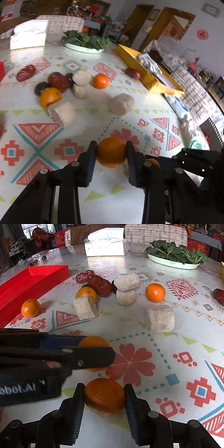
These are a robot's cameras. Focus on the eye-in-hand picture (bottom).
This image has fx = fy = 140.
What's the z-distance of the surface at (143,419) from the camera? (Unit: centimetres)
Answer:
6.9 centimetres
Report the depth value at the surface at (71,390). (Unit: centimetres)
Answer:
12.9 centimetres
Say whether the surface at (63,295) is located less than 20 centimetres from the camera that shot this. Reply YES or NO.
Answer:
NO
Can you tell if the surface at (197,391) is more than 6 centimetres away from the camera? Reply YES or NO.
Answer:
YES
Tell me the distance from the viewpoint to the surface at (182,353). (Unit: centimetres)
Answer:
14.8 centimetres
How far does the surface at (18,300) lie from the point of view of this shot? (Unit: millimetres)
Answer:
233 millimetres
